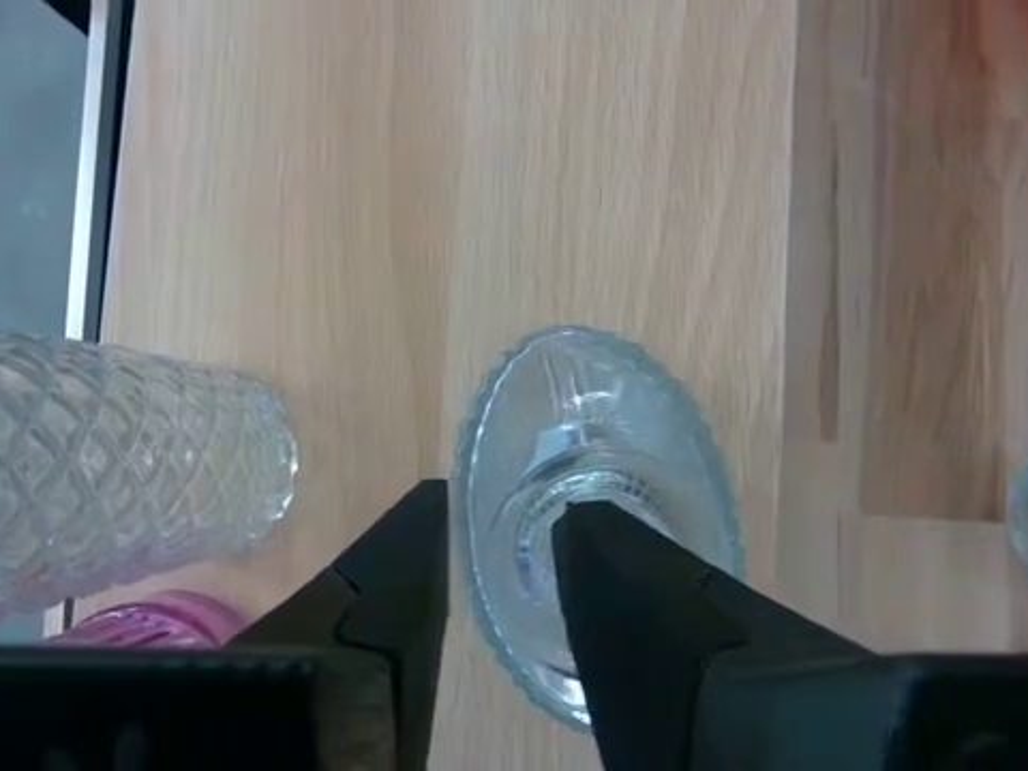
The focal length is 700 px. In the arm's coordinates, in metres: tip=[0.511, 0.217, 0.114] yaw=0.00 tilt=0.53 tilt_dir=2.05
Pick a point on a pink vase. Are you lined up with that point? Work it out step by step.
Pink vase: pixel (155, 628)
Going straight down, the gripper lands at: (561, 496)
Gap right in the picture ≈ -0.101 m
Gap up in the picture ≈ -0.033 m
Picture right, in the arm's axes = (cos(yaw), sin(yaw)) = (cos(0.00), sin(0.00)) = (1.000, 0.000)
Picture up, in the arm's axes = (-sin(yaw), cos(yaw)) = (0.000, 1.000)
Move = gap right × picture right + gap up × picture up = -0.101 × (1.000, 0.000) + (-0.033) × (0.000, 1.000) = (-0.101, -0.033) m
New position = tip + move = (0.511, 0.217) + (-0.101, -0.033) = (0.410, 0.184) m
Distance to move = √((-0.101)² + (-0.033)²) = 0.106 m
Lined up (within 0.02 m)? 0.106 ≥ 0.02, so no
